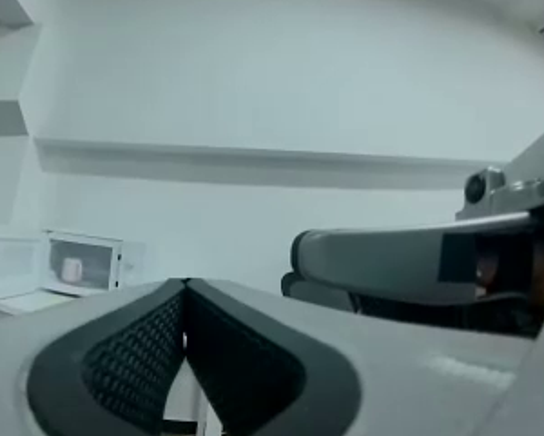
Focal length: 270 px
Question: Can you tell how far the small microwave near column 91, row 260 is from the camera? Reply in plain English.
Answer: Roughly 0.97 m from the viewpoint.

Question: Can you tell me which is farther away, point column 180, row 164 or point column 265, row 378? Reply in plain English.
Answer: Point column 180, row 164 is deeper.

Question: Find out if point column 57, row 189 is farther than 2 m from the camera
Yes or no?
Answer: no

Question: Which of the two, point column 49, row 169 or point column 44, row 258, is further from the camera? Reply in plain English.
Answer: My answer is point column 49, row 169.

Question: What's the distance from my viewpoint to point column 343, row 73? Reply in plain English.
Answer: About 1.52 m.

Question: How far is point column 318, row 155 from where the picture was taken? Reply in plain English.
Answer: I'd estimate 1.48 m.

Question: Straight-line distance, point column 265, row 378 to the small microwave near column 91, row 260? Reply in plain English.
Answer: Close to 1.15 m.

